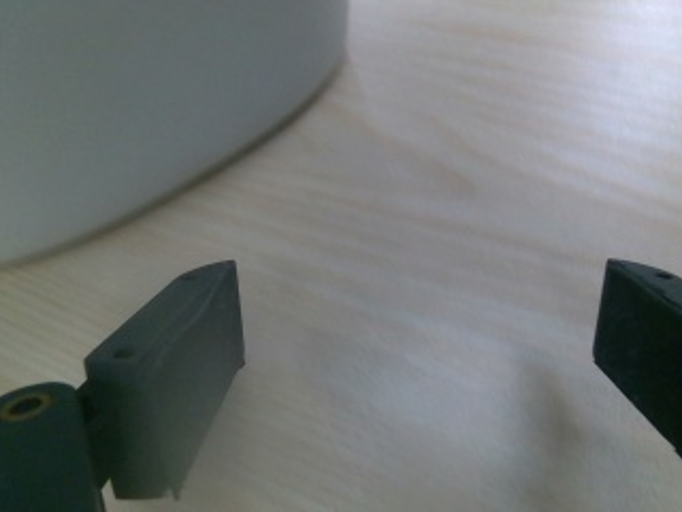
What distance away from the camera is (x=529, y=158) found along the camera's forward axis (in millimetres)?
157

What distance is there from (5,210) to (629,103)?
0.733ft

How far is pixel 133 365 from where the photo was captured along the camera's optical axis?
0.064 metres

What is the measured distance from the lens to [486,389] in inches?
4.79

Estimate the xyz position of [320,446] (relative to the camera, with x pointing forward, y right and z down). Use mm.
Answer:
(120, -5, 49)

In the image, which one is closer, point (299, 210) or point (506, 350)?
point (506, 350)

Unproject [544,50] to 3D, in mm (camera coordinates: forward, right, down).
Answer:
(184, 84, -85)

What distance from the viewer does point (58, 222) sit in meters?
0.158

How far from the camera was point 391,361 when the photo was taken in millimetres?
128

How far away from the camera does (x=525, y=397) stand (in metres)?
0.119

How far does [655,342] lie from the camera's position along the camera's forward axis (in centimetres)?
7.6

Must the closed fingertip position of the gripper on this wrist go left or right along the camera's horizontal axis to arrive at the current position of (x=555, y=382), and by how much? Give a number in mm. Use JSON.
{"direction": "right", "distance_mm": 40}

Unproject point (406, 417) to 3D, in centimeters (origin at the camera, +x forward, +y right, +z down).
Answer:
(12.1, 1.7, 4.2)

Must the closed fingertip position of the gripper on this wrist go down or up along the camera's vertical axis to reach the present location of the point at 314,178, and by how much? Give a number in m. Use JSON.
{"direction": "up", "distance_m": 0.033}

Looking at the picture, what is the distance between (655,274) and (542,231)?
6.1 centimetres

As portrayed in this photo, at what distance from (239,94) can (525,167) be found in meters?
0.105

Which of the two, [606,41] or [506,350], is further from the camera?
[606,41]

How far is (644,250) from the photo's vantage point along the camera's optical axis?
5.35 inches

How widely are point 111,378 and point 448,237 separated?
105mm

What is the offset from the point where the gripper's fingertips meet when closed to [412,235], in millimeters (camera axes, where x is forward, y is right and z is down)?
(35, 5, -13)

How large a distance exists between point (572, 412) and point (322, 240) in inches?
3.42

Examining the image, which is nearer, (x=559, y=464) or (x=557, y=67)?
(x=559, y=464)

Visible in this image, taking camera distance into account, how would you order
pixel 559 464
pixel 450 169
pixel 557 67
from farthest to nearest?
pixel 557 67 → pixel 450 169 → pixel 559 464

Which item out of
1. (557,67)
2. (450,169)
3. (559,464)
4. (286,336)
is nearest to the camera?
(559,464)

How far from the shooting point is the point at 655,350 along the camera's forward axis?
0.250 feet

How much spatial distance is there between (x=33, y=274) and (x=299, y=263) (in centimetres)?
8.4

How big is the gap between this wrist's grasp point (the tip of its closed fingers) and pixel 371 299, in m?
0.028
